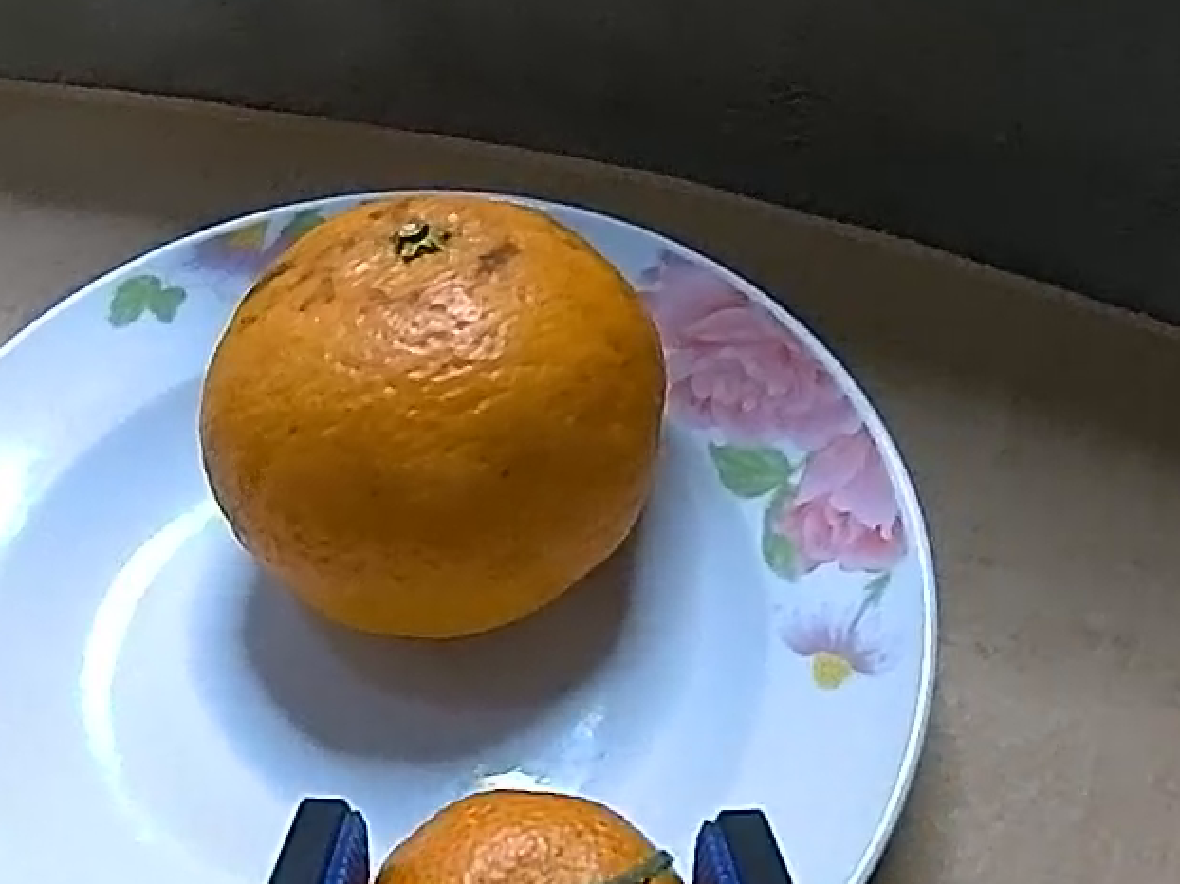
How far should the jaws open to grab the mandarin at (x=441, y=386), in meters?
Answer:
0.067
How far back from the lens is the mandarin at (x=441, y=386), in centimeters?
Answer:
15.5
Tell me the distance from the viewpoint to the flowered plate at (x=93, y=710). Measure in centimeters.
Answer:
18.8
